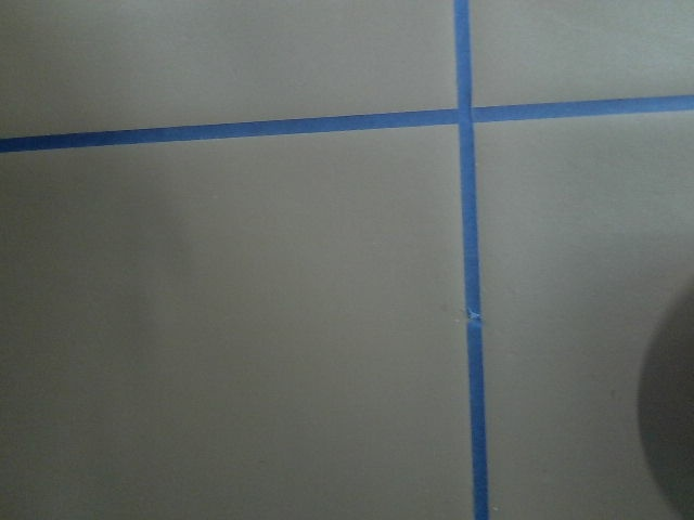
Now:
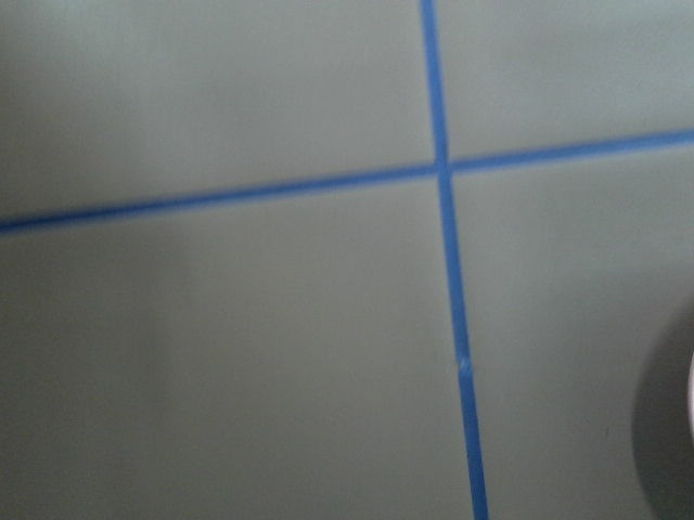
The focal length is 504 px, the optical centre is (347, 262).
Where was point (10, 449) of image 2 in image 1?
[16, 321]
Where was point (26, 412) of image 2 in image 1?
[34, 285]
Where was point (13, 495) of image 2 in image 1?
[17, 368]
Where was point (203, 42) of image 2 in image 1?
out of view
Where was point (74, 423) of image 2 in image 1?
[83, 300]
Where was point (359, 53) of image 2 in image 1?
out of view
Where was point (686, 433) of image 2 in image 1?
out of view
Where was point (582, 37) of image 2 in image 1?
out of view
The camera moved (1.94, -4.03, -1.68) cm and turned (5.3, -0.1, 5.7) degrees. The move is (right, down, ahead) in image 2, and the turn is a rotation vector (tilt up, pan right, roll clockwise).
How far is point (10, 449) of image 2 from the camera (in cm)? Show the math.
In image 1: (16, 321)
Lens distortion: small
Corrected for the turn = (16, 321) rotated by (-5.3, 0.1, -5.7) degrees = (21, 402)
Parallax in y = 402 - 449 = -47 px
Pixels from centre = 402 - 262 = 140 px
Depth = (focal length * move down - pixels from centre * move ahead) / parallax = (504 * (-4.03) - 140 * (-1.68)) / (-47) = (-2031.12 - (-235.2)) / (-47) = -1795.92 / (-47) = 38.2 cm
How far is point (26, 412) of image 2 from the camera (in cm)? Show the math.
In image 1: (34, 285)
Lens distortion: small
Corrected for the turn = (34, 285) rotated by (-5.3, 0.1, -5.7) degrees = (38, 363)
Parallax in y = 363 - 412 = -49 px
Pixels from centre = 363 - 262 = 101 px
Depth = (focal length * move down - pixels from centre * move ahead) / parallax = (504 * (-4.03) - 101 * (-1.68)) / (-49) = (-2031.12 - (-169.68)) / (-49) = -1861.44 / (-49) = 38.0 cm
